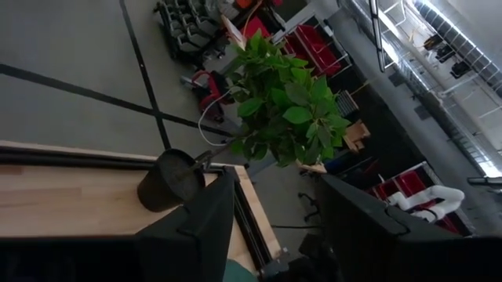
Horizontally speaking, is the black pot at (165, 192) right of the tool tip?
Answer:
no
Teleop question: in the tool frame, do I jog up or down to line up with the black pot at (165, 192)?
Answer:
down
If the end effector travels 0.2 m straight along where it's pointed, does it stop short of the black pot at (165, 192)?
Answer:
yes
